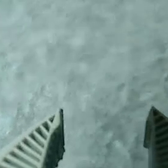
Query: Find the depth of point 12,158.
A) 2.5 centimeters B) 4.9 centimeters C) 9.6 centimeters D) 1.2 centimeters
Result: C)
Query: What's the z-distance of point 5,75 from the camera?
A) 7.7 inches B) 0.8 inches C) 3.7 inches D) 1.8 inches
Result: A)
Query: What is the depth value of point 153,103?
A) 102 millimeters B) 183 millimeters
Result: B)
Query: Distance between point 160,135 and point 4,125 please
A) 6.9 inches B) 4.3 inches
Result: B)
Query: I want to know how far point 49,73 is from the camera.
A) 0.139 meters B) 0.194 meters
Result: B)
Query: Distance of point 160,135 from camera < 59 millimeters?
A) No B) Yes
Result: A)
